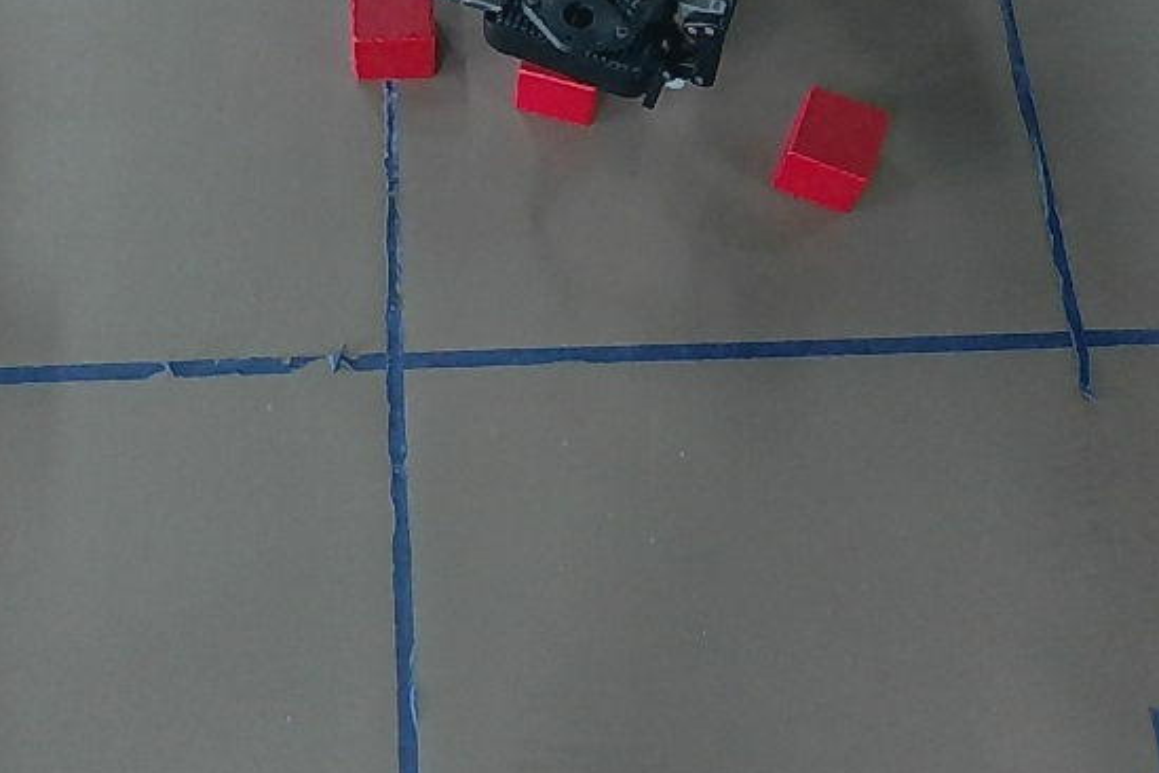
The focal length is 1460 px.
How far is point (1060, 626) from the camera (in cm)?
78.8
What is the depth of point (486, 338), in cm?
84.3
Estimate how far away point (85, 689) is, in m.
0.754
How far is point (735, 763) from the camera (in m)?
0.754
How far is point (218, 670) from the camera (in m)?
0.763
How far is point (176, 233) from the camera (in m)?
0.860
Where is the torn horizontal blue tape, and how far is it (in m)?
(5, 374), 0.820 m
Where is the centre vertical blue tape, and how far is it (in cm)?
(406, 634), 77.6 cm
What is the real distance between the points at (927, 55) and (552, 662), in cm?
44.4
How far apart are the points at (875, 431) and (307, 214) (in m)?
0.354
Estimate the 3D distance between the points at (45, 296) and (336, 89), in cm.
21.3
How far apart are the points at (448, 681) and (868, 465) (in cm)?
26.3
